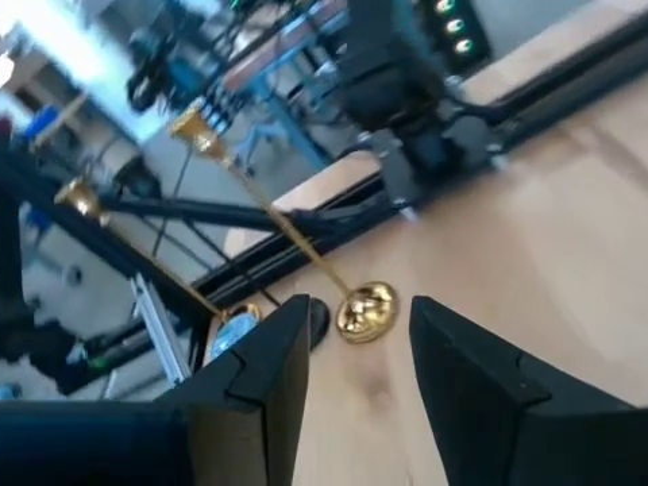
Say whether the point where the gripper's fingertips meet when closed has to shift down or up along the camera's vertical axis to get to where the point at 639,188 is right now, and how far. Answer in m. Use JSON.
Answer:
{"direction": "up", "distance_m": 0.060}

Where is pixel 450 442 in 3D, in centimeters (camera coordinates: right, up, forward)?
(2.4, -3.8, 8.3)

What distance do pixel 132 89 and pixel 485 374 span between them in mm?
1746

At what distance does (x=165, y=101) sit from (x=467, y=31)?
60.94 inches

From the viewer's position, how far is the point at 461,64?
7.564 ft

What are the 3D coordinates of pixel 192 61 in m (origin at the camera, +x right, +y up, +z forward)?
(-0.558, 0.771, 1.845)

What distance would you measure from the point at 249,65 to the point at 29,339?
126.7cm

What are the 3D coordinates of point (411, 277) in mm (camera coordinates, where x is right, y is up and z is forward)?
(83, -33, 420)

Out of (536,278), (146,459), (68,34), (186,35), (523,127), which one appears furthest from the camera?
(68,34)

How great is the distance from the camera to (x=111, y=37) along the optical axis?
4327 mm

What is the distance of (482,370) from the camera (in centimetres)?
6.9

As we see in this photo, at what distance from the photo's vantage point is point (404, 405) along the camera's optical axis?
0.334m

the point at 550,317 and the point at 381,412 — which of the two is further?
the point at 381,412

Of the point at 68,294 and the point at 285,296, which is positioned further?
the point at 68,294

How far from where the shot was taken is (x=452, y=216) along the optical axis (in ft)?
1.443

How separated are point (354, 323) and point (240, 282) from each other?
0.657 feet

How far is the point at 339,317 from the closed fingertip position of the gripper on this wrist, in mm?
326

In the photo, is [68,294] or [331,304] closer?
[331,304]

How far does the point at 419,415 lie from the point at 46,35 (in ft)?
17.155

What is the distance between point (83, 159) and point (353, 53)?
16.700 feet

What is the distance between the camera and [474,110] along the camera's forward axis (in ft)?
1.563

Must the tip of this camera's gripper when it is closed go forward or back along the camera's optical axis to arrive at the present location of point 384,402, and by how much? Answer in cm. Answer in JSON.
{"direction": "forward", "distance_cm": 23.6}

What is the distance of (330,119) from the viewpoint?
8.128ft

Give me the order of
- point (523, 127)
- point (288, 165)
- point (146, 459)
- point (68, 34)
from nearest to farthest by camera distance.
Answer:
point (146, 459) < point (523, 127) < point (288, 165) < point (68, 34)

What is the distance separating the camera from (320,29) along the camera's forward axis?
150.4 centimetres

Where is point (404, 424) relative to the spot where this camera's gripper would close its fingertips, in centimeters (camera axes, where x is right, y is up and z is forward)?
(4.9, -11.6, 21.4)

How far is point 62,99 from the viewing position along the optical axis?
4.512 metres
